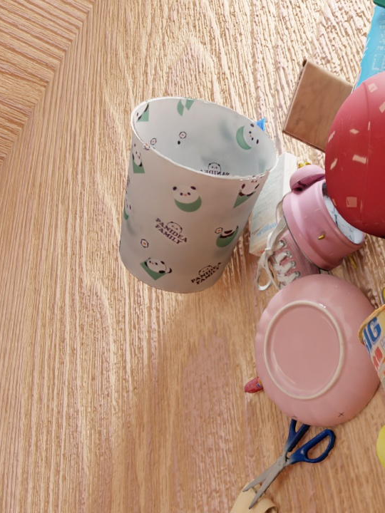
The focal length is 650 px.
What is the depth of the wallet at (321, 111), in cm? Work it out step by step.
Edges: (330, 72), (299, 141)
Real size ≈ 11.1 cm
Size in the image = √((330 − 299)² + (141 − 72)²) = 76 px
Distance = focal length × real size / size in the image = 650 × 11.1 / 76 = 94.9 cm
